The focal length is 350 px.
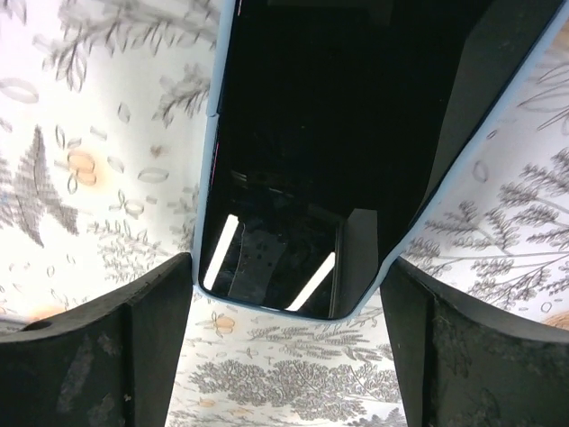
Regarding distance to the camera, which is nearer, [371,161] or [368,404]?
[371,161]

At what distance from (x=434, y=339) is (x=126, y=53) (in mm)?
109

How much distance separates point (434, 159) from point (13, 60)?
0.127 metres

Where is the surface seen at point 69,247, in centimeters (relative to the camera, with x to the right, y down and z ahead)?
(-9.3, 1.5, 15.2)

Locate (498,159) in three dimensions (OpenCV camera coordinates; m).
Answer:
(0.074, -0.019, 0.120)

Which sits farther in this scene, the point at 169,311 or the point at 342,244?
the point at 342,244

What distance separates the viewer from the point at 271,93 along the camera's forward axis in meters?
0.102

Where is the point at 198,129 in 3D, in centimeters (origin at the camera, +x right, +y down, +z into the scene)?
(-2.8, -2.7, 11.4)

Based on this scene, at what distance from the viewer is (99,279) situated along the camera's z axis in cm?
16.7

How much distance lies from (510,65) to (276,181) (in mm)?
74

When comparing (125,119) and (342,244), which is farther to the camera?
(342,244)

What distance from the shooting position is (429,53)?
0.092 m

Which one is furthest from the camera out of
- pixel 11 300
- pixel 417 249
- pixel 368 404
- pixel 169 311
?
pixel 368 404

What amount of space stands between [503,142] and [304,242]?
0.076m

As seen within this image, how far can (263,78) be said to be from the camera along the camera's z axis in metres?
0.100

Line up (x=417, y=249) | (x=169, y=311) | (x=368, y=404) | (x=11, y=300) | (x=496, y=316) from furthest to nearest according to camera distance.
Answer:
(x=368, y=404) → (x=11, y=300) → (x=417, y=249) → (x=169, y=311) → (x=496, y=316)

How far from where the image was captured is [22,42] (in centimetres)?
9.7

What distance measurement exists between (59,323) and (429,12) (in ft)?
0.370

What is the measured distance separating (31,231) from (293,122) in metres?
0.119

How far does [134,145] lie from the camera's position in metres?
0.118

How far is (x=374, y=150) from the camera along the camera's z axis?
0.360 feet

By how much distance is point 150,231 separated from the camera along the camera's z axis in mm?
145

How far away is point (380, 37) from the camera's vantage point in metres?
0.091
